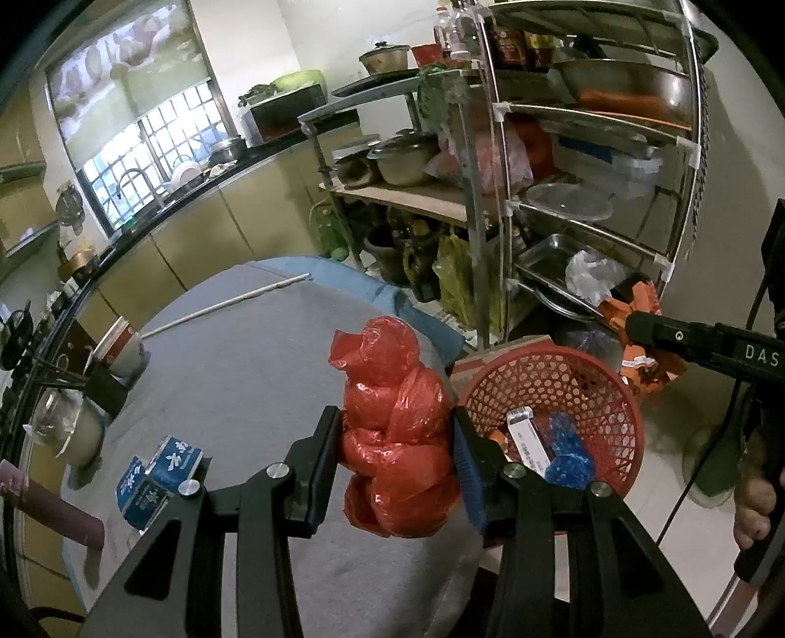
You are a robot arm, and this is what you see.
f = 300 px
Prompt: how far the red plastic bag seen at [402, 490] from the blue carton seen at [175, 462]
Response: The estimated distance from the blue carton seen at [175, 462] to the red plastic bag seen at [402, 490] is 33.7 cm.

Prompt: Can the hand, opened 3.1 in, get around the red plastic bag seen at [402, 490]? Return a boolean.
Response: True

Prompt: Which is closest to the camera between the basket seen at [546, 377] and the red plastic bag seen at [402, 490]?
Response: Out of the basket seen at [546, 377] and the red plastic bag seen at [402, 490], closest to the camera is the red plastic bag.

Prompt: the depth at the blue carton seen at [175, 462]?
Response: The blue carton seen at [175, 462] has a depth from the camera of 27.0 cm.

